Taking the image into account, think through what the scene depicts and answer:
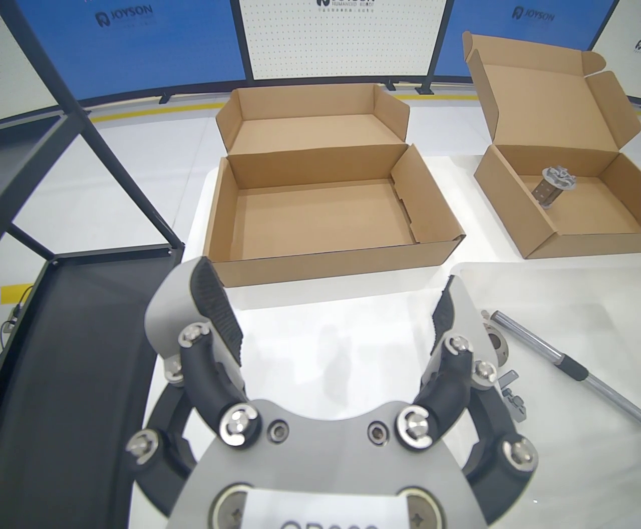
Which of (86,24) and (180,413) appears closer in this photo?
(180,413)

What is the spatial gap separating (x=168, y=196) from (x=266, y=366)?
3.848 ft

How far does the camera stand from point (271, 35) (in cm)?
139.2

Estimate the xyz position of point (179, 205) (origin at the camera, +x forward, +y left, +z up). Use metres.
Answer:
(1.111, 0.621, 0.288)

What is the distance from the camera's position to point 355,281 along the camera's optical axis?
333 mm

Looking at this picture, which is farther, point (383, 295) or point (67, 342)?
point (67, 342)

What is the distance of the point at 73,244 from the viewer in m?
0.96

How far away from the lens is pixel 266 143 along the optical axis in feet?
1.42

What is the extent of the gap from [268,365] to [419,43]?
222.7 cm

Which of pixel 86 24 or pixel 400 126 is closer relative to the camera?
pixel 400 126

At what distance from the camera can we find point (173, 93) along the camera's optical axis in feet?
4.91

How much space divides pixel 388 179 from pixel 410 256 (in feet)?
0.66

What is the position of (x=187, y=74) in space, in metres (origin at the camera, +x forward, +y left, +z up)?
(1.435, 0.782, 1.210)

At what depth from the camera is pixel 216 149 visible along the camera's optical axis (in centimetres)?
134.2

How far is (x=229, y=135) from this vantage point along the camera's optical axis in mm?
410

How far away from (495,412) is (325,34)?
203.0 centimetres

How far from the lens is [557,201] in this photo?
418 millimetres

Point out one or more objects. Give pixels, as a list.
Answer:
- clear tray [526, 271]
